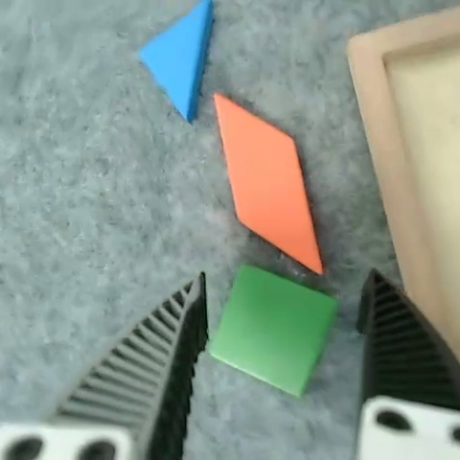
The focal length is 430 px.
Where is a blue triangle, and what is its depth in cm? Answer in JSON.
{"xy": [179, 55], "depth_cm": 16.2}
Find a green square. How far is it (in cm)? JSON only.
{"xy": [273, 327], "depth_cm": 14.6}
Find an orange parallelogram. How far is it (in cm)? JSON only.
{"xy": [267, 181], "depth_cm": 15.1}
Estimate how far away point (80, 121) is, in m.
0.176
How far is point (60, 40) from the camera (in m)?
0.181
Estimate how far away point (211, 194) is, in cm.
16.4
